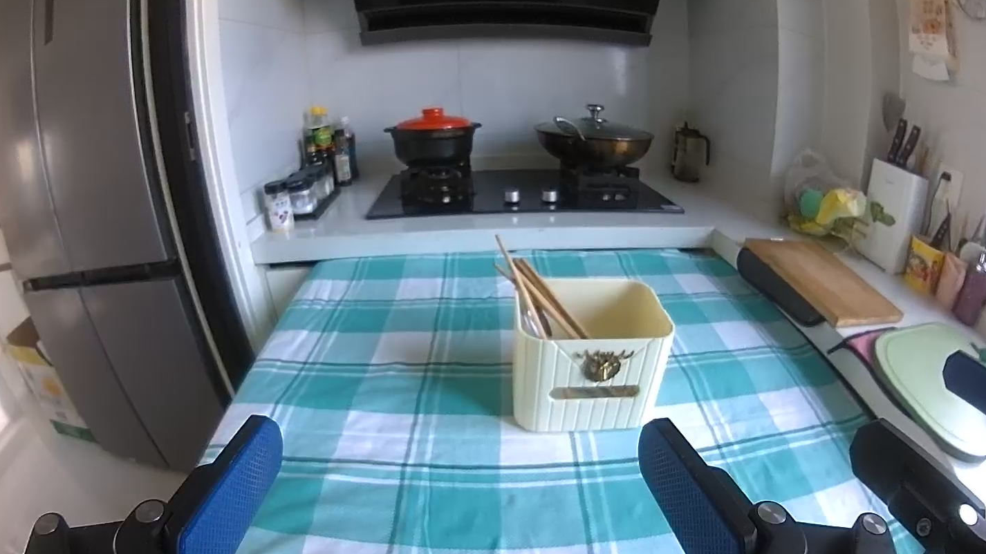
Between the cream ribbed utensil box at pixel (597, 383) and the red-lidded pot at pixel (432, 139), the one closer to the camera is the cream ribbed utensil box.
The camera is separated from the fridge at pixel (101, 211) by 737 millimeters.
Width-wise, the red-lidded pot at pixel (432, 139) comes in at 205 millimeters.
